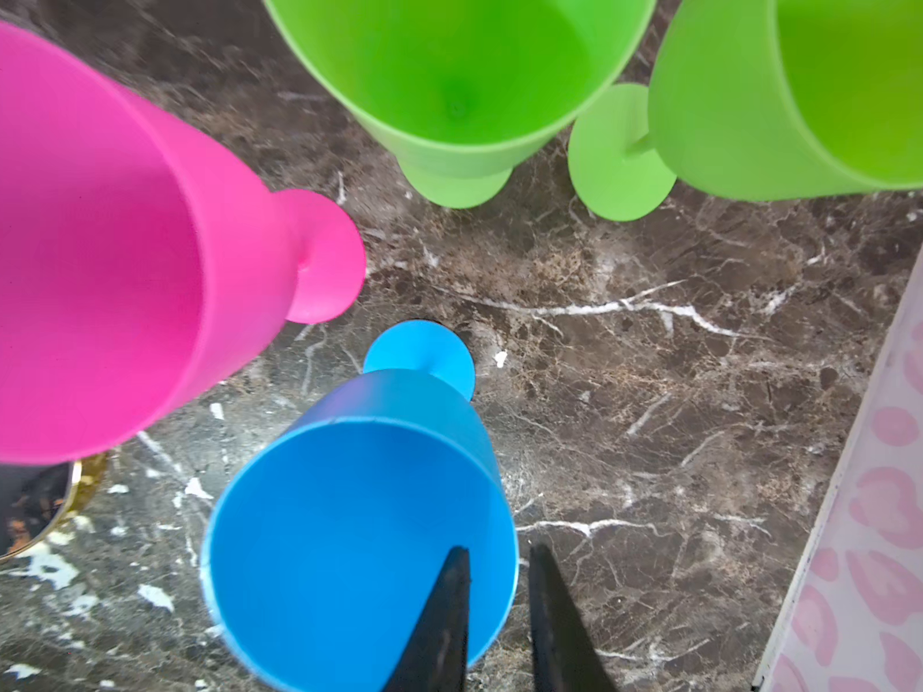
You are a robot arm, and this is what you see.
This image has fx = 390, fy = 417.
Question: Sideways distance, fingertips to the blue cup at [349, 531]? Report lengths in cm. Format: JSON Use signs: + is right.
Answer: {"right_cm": -5.9}

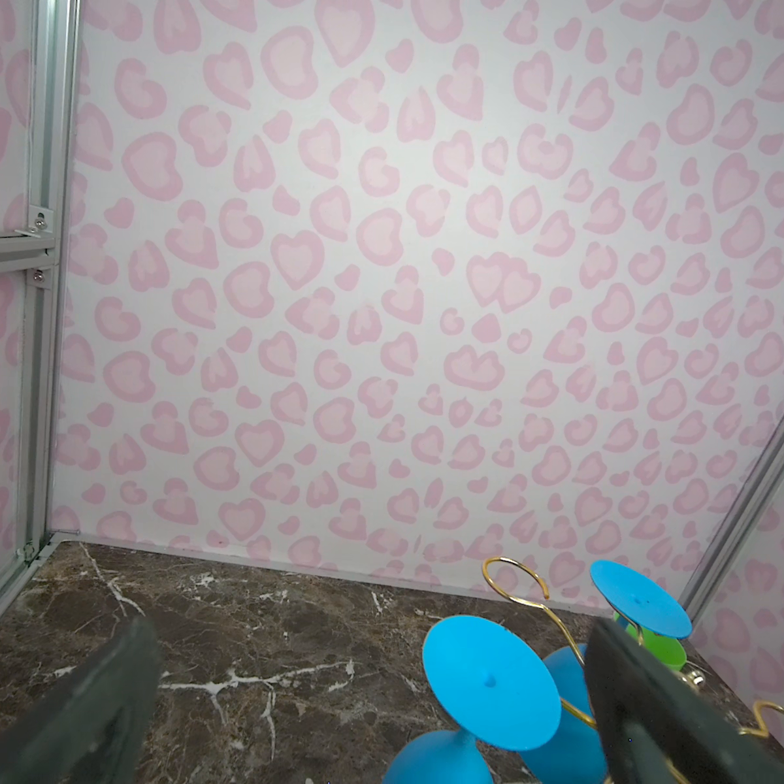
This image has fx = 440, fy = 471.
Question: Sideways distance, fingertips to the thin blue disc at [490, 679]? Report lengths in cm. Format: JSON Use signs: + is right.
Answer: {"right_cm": 7.1}

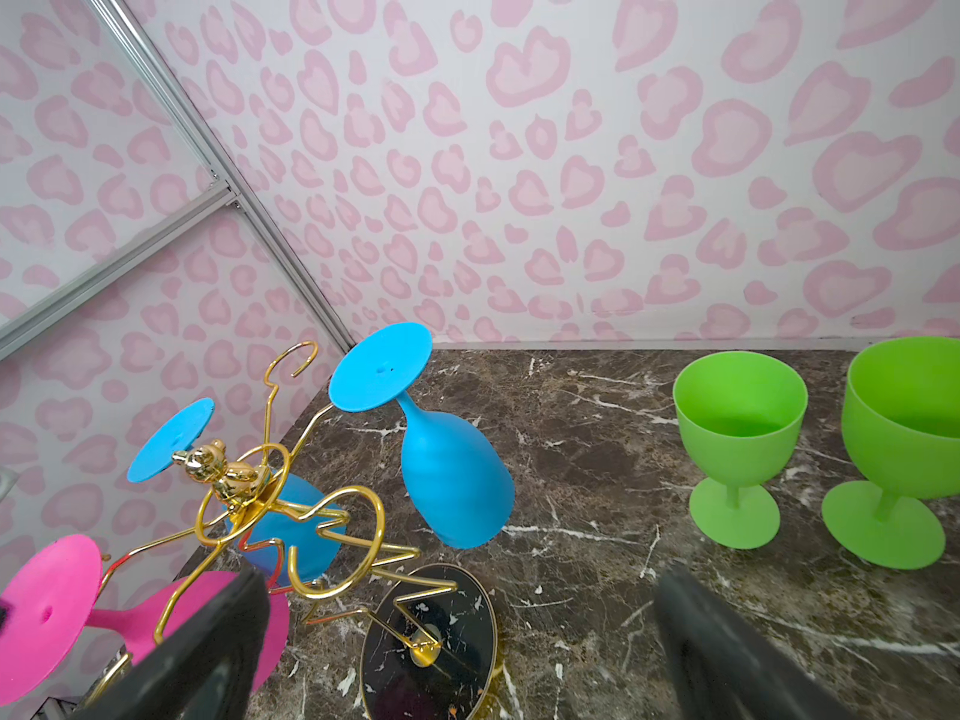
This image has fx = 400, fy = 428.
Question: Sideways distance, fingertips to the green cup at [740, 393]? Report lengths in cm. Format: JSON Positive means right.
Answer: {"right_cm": 24.1}

